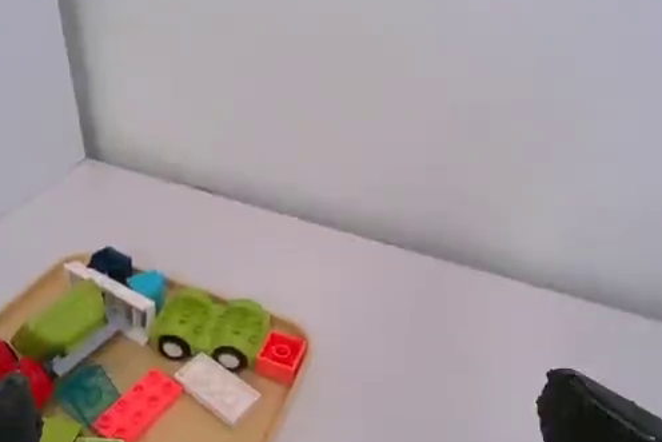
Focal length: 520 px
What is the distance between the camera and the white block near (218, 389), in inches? ~16.0 in.
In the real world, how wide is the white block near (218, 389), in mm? ~32 mm.
